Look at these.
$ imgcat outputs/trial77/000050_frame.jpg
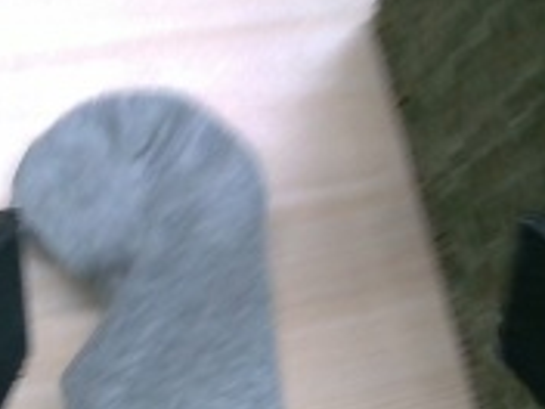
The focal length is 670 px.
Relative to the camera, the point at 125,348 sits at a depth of 7 in.
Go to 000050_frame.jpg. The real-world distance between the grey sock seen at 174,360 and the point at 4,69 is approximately 4 in.
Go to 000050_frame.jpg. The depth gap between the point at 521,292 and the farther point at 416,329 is 5 in.
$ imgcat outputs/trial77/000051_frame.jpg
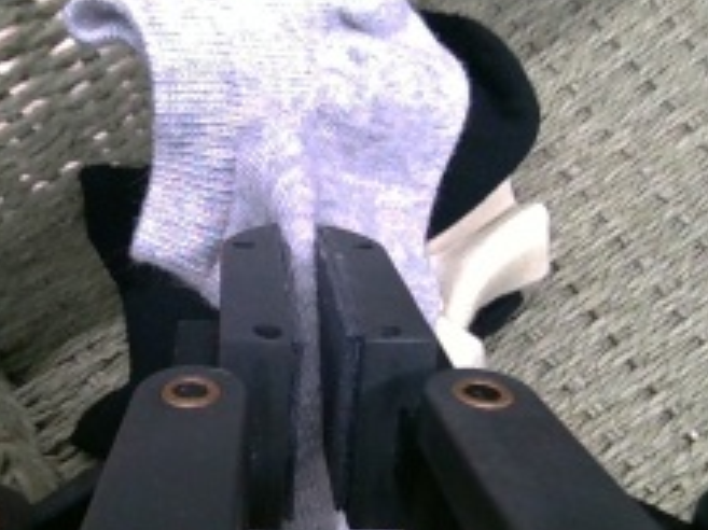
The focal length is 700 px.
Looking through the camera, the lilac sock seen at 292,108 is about 5 in away.
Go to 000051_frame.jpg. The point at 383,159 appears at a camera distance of 6 in.
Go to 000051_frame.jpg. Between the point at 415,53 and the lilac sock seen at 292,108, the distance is 1 in.
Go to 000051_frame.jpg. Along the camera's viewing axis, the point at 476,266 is 9 in out.
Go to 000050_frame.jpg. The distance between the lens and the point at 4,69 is 8 in.
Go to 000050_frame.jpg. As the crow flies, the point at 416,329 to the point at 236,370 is 2 in.
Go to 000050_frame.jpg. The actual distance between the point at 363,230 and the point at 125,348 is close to 3 in.
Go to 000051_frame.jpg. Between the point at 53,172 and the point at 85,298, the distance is 2 in.
